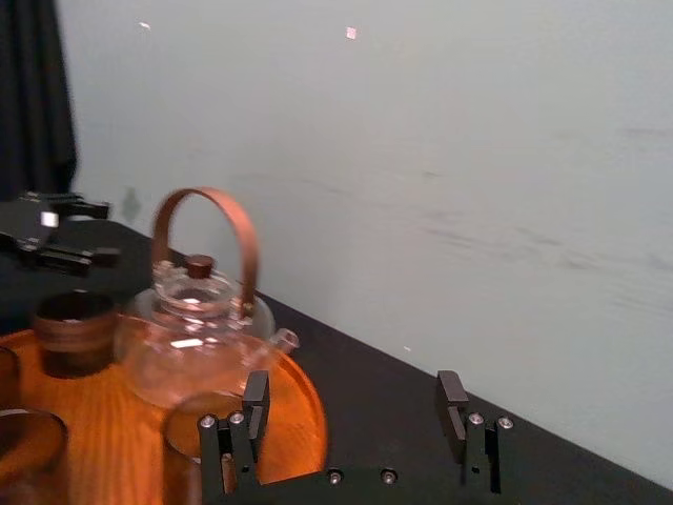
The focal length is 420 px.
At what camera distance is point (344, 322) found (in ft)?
1.814

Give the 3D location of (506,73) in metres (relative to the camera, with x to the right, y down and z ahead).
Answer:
(0.159, -0.176, 0.389)

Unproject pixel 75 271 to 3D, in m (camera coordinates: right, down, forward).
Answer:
(-0.239, 0.012, 0.373)

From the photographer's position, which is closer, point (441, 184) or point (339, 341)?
point (441, 184)

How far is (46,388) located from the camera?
1.183 ft

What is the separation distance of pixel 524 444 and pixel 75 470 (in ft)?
1.215

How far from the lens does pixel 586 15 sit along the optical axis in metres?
0.346

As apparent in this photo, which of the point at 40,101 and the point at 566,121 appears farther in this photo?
the point at 40,101

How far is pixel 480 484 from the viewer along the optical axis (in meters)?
0.136

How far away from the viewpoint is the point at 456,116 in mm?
423

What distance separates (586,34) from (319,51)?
297 mm

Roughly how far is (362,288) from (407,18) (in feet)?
1.021

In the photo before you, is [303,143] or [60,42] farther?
[60,42]

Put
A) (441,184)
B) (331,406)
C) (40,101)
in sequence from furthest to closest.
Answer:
(40,101) > (441,184) > (331,406)

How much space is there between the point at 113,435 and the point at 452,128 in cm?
41.6

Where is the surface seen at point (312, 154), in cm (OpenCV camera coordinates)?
(-3.4, -13.8, 54.5)

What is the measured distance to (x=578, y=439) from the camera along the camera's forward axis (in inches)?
15.69

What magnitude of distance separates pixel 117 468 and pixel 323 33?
0.499 meters

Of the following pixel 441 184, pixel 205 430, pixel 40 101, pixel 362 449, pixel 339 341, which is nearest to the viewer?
pixel 205 430

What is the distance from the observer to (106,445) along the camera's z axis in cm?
31.2

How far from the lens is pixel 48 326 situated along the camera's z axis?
358 millimetres

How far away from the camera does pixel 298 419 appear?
36.7cm

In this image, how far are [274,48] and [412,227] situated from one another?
314mm
